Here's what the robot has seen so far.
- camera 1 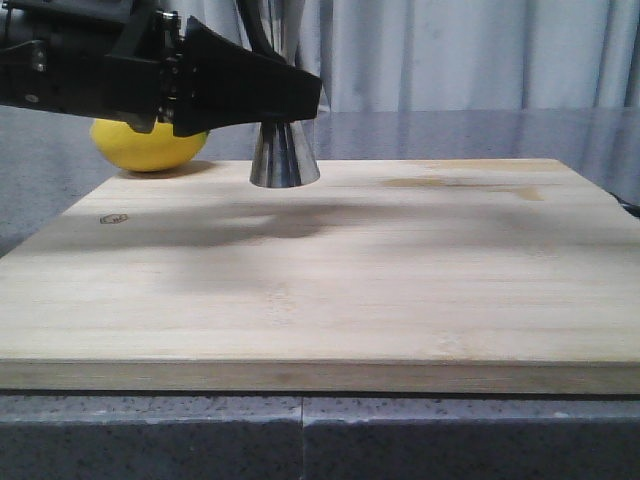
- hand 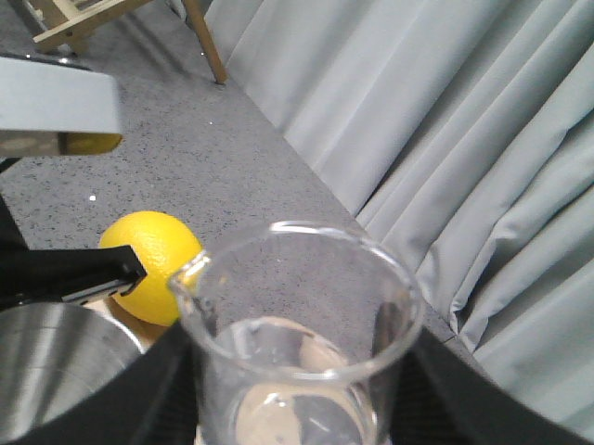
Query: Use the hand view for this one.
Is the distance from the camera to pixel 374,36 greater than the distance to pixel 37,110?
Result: yep
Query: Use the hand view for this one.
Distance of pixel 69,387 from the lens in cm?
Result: approximately 13.2 cm
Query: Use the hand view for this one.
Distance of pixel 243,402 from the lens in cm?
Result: approximately 8.5 cm
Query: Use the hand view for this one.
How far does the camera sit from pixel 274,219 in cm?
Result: approximately 53.8 cm
